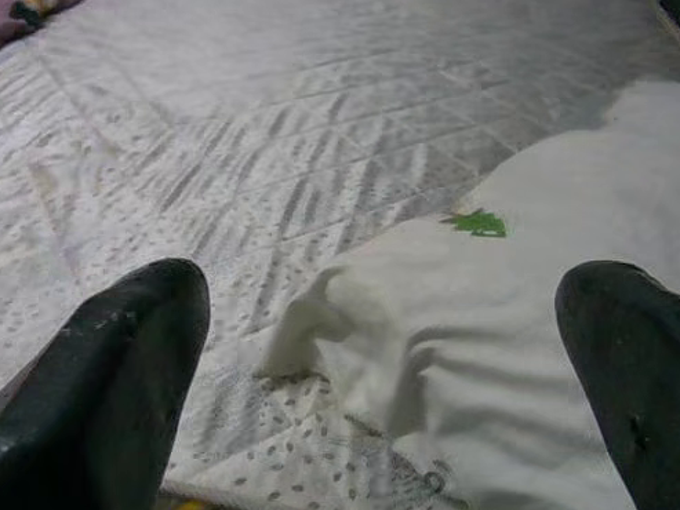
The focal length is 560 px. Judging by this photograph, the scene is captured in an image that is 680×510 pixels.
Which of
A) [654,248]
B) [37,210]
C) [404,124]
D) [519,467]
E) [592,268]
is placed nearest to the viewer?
[592,268]

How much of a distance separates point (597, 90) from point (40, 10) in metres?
1.006

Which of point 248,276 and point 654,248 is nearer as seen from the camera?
point 654,248

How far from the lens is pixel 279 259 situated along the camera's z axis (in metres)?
0.582

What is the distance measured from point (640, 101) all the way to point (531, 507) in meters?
0.462

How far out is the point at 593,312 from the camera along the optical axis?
0.294 ft

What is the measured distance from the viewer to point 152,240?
0.597 meters

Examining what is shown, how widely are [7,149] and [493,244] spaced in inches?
25.22

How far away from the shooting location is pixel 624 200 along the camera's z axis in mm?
410

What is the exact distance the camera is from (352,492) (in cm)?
40.2

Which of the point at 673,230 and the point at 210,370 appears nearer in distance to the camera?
the point at 673,230

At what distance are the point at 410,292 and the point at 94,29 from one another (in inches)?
36.59

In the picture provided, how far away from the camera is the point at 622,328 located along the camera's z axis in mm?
80

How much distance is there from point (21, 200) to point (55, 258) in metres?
0.125

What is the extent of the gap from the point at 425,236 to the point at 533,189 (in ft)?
0.332

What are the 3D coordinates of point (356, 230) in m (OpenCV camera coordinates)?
(0.019, -0.026, 0.624)

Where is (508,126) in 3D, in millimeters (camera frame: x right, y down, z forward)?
(250, -191, 826)

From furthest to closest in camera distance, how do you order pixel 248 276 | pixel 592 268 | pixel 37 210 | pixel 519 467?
pixel 37 210 > pixel 248 276 > pixel 519 467 > pixel 592 268

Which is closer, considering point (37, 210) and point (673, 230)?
point (673, 230)

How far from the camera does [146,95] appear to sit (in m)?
0.849

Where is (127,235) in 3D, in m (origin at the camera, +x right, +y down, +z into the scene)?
(-0.226, -0.021, 0.604)

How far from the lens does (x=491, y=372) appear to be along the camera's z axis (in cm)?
35.1

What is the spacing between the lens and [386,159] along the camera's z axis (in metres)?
0.739
